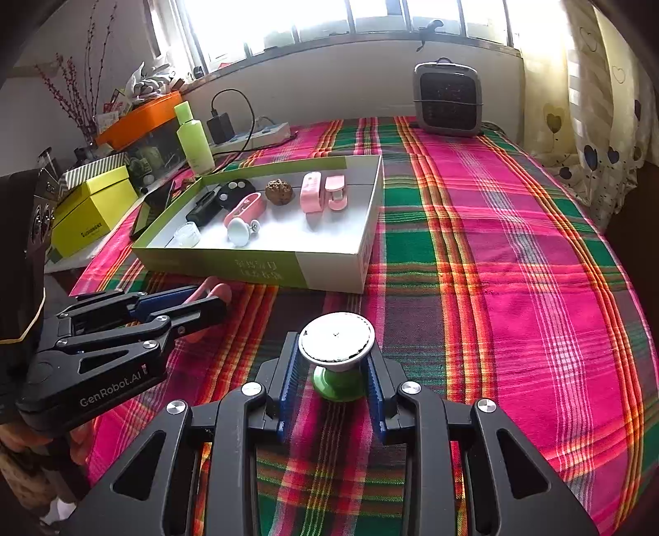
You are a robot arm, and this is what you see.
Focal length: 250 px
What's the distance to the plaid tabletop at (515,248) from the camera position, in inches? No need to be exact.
6 inches

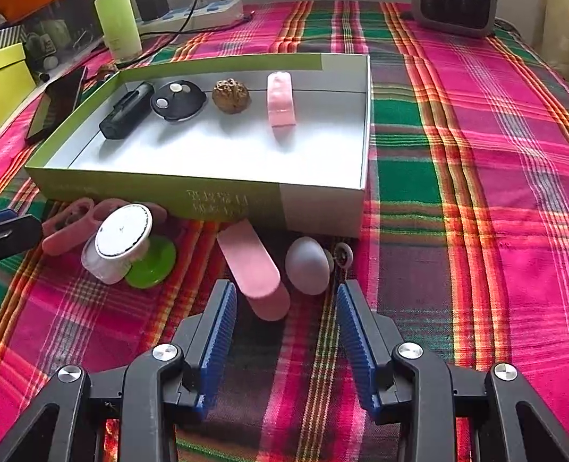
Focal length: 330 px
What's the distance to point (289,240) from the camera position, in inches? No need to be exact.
7 inches

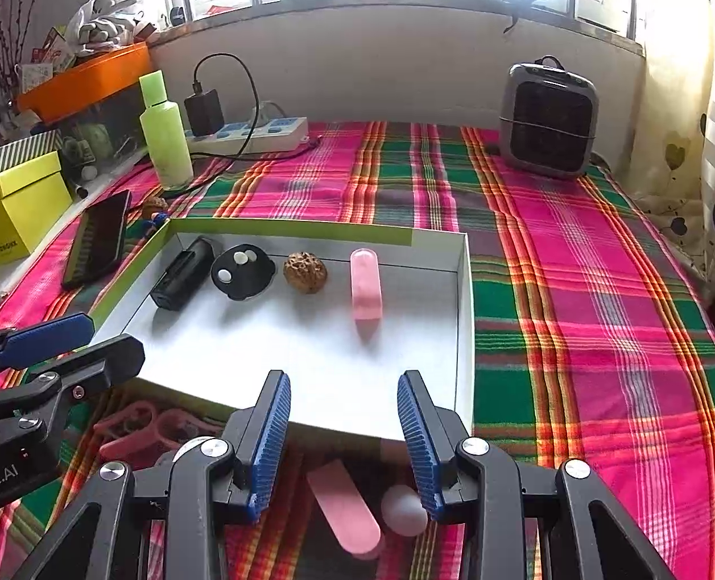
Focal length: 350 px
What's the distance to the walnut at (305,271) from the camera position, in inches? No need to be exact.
9 inches

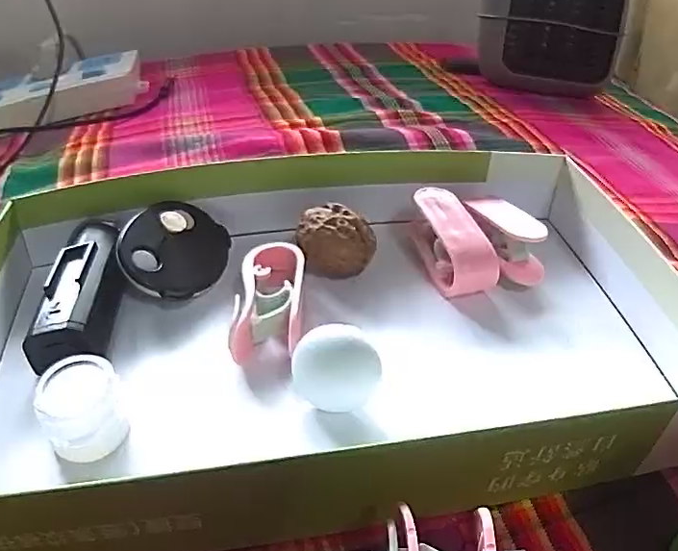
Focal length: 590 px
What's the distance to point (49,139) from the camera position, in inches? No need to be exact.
14 inches

